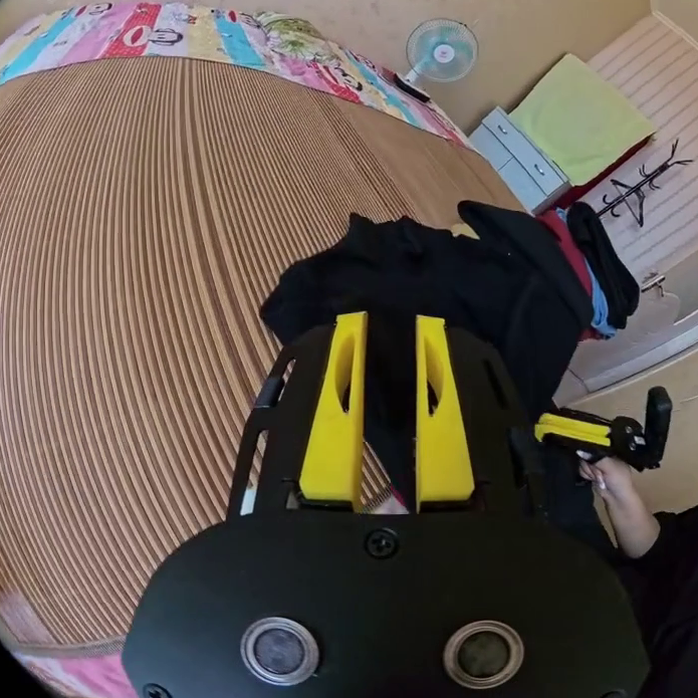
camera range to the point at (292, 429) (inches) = 3.1
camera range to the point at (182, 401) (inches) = 7.9
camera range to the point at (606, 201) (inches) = 57.4
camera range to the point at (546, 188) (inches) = 60.9
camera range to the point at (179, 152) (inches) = 11.3
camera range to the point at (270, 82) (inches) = 18.9
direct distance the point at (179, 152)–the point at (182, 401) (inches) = 12.7
